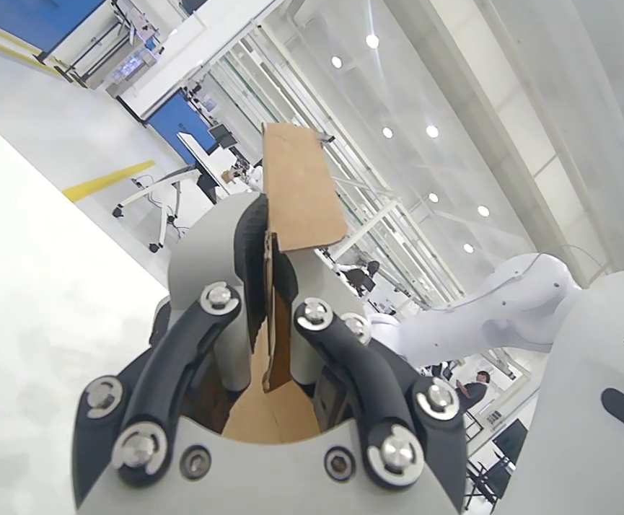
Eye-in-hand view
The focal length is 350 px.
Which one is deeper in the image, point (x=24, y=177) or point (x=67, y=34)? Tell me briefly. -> Farther: point (x=67, y=34)
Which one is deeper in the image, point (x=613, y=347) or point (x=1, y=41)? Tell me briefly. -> Farther: point (x=1, y=41)
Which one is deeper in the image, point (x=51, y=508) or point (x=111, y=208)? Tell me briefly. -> Farther: point (x=111, y=208)
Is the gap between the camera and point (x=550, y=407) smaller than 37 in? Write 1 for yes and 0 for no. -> 1
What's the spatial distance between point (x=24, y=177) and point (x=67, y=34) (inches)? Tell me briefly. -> 158.7 in or so.
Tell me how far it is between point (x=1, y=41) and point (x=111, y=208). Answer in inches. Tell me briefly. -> Somewhere around 80.5 in.
